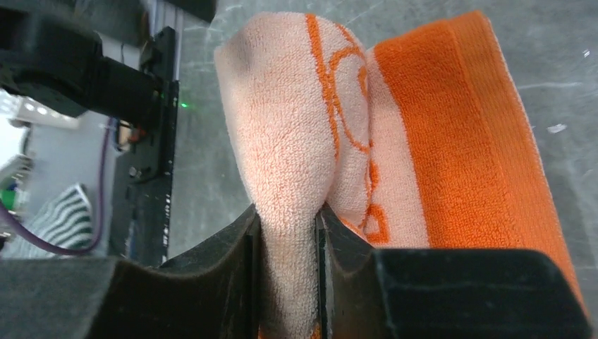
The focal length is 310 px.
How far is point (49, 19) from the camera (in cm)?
26.5
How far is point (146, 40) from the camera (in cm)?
8.5
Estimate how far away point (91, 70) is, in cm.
29.5
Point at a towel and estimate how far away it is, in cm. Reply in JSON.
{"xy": [383, 131], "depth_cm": 17.1}
